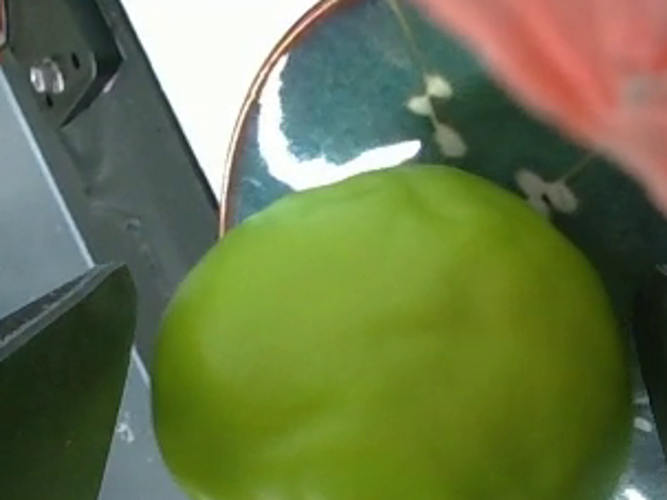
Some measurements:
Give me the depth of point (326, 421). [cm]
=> 11.7 centimeters.
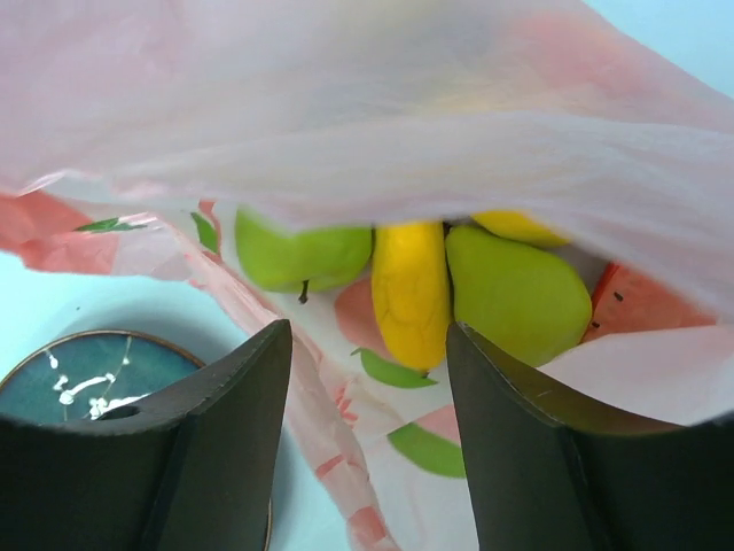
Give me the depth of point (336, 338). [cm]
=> 29.3 centimeters.
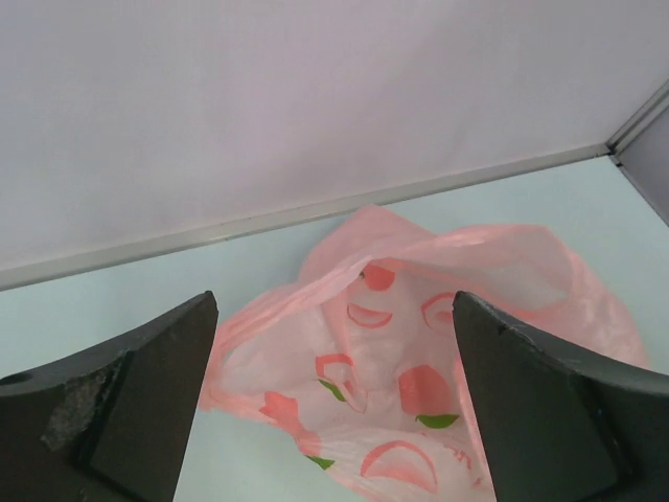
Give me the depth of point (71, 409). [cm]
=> 7.0 centimeters.
